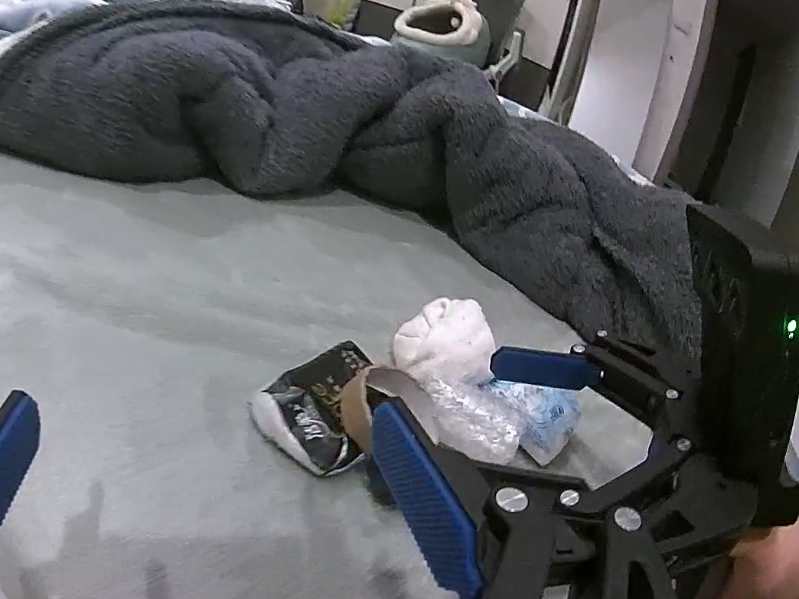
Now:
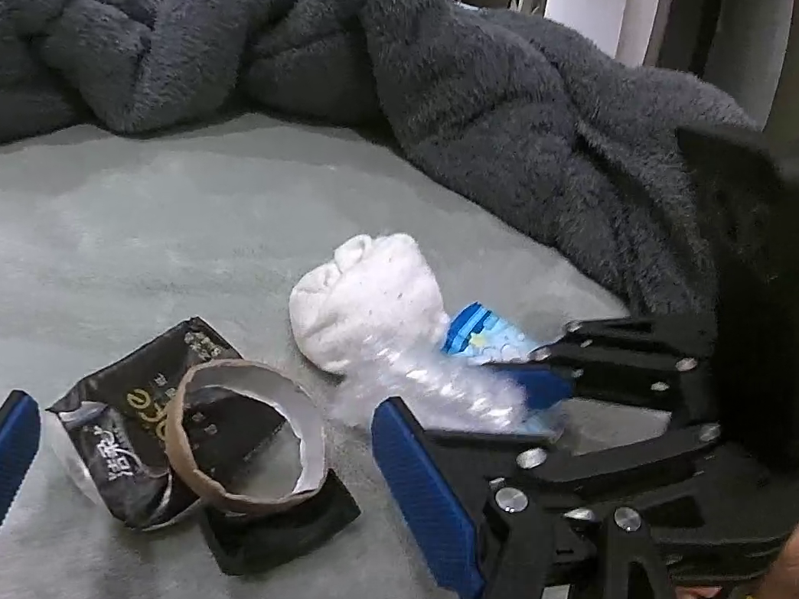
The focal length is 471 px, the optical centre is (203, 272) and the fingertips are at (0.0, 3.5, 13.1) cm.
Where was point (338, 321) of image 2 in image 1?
[430, 357]
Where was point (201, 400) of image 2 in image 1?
[362, 392]
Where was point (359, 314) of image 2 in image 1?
[443, 353]
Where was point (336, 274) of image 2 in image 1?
[426, 324]
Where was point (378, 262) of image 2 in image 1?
[456, 318]
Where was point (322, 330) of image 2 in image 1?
[419, 363]
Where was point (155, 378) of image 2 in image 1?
[327, 377]
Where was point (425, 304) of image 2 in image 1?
[484, 349]
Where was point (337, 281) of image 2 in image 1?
[429, 329]
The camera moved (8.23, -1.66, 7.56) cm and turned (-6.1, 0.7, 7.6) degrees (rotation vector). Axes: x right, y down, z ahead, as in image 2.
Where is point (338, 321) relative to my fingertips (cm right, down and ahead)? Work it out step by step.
Match in image 1: (430, 357)
Lens distortion: too large to triangulate
Depth by eye ≈ 17.0 cm
Right of the camera = (x - centre x) × depth / focal length = (338 - 203) × 17.0 / 471 = 4.9 cm
Down from the camera = (y - centre y) × depth / focal length = (321 - 272) × 17.0 / 471 = 1.8 cm
From the fingertips = (right, down, depth) - fingertips = (4.9, 1.8, 17.0) - (0.0, 3.5, 13.1) = (4.9, -1.7, 3.9) cm
Between the fingers? no
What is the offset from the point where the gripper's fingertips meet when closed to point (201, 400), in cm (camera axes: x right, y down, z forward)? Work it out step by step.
Match in image 1: (362, 392)
Lens distortion: too large to triangulate
Depth by eye ≈ 15.6 cm
Right of the camera ≈ -0.1 cm
Down from the camera ≈ 4.4 cm
From the fingertips = (right, down, depth) - fingertips = (-0.1, 4.4, 15.6) - (0.0, 3.5, 13.1) = (-0.1, 0.9, 2.5) cm
Between the fingers? no
